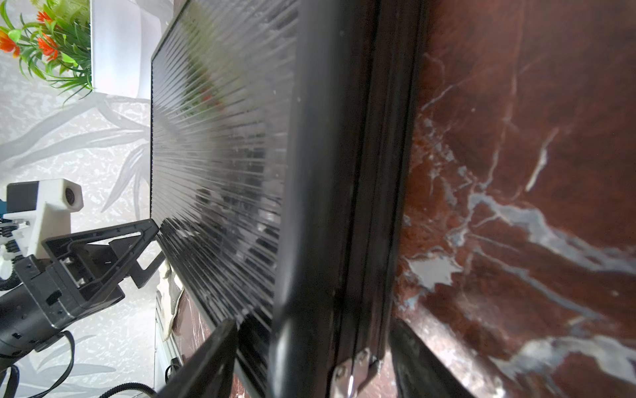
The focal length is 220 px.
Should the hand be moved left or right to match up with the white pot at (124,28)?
With respect to the fingers, the white pot at (124,28) is located on the left.
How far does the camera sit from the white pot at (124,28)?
The camera sees the white pot at (124,28) at a depth of 28.6 cm.
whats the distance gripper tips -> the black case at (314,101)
Distance from the claw tips to the black case at (314,101) is estimated at 8.3 cm.
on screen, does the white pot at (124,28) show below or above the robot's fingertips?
In the picture, the white pot at (124,28) is above the robot's fingertips.
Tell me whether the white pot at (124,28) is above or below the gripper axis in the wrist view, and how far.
The tool-frame vertical offset from the gripper line to the white pot at (124,28) comes out to 14.4 cm up.
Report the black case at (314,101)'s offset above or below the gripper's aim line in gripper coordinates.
The up/down offset of the black case at (314,101) from the tool axis, in the gripper frame, is 8.3 cm up.
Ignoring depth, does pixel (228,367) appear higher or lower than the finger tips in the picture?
In the picture, pixel (228,367) appears lower than the finger tips.
